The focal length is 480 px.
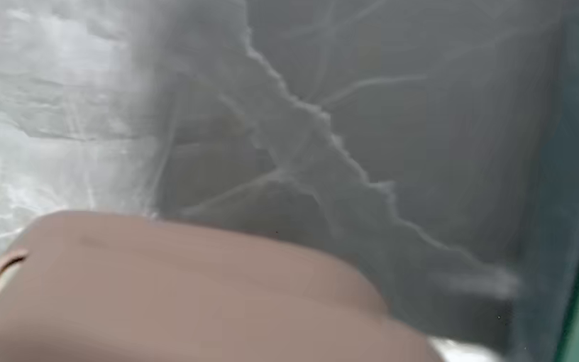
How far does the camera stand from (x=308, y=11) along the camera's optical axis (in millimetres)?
96

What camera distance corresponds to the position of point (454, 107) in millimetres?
98

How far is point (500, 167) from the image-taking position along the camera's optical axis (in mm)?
101

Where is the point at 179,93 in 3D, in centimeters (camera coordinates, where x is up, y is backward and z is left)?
(1.9, -10.6, 2.5)

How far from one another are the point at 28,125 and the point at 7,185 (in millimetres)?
22

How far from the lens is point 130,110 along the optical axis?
0.110 m

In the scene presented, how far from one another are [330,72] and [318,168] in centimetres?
2.0

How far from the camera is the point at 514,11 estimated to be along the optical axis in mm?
91

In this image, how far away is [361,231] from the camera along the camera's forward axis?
0.364 ft

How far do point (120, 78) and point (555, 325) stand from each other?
0.330ft

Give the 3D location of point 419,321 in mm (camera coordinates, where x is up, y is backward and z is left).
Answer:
(-28, -117, -26)

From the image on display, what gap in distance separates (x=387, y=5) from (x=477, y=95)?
22mm

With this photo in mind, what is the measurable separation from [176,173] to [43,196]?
4.3cm

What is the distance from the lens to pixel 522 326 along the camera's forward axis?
0.113 metres

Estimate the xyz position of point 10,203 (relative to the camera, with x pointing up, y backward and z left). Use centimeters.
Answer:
(-0.7, -12.7, 8.2)

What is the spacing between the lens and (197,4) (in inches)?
3.87

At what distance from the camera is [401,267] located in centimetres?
11.2

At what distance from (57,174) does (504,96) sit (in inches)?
4.07
